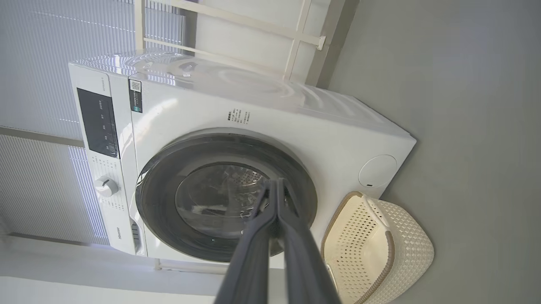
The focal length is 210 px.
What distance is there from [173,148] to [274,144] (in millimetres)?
207

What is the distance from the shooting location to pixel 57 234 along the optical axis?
1714 mm

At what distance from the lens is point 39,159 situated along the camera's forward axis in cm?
136.6

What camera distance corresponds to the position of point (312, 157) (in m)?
0.503

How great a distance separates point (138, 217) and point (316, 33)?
1.132 metres

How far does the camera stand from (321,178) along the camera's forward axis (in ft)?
1.772

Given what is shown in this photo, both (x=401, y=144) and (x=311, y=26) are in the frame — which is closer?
(x=401, y=144)

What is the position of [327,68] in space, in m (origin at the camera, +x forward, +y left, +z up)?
(1.049, -0.291, 0.416)

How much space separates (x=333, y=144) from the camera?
0.490 meters

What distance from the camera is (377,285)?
0.393 metres

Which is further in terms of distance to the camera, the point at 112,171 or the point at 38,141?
the point at 38,141

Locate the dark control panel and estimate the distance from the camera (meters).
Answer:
(97, 122), 0.447 meters

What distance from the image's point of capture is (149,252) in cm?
65.9

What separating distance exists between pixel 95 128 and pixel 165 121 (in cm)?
17.1

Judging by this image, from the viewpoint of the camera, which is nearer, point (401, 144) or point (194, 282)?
point (401, 144)

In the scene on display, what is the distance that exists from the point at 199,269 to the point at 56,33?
191.3cm

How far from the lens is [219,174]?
1.751 feet

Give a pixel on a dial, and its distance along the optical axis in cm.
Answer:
(105,185), 51.7 cm

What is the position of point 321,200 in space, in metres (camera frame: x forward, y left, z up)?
(0.580, -0.144, -0.138)
